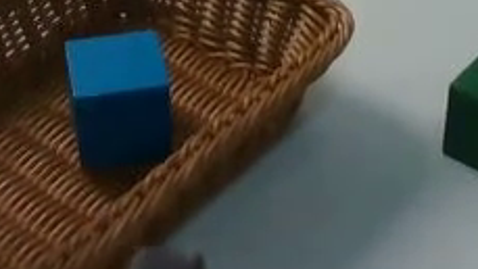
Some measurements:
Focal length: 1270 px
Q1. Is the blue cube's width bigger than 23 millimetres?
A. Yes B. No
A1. A

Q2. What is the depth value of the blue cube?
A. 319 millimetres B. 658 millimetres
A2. B

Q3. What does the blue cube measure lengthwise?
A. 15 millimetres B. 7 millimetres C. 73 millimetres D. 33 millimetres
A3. C

